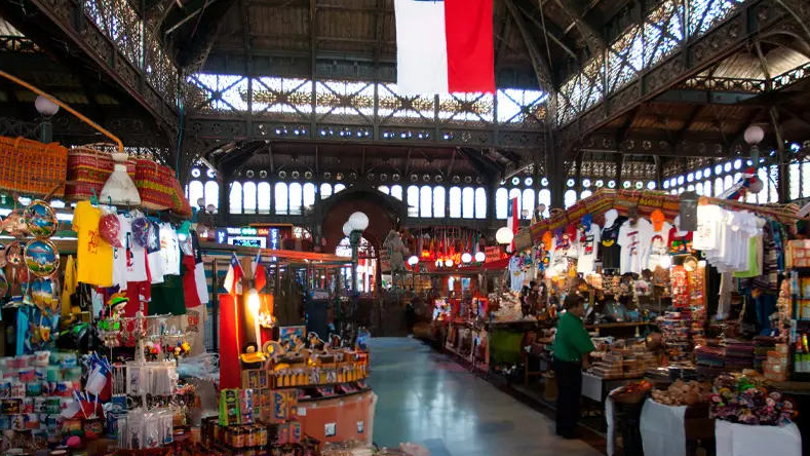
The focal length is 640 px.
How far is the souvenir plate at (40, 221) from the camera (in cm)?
441.4
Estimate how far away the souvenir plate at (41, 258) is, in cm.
461.3
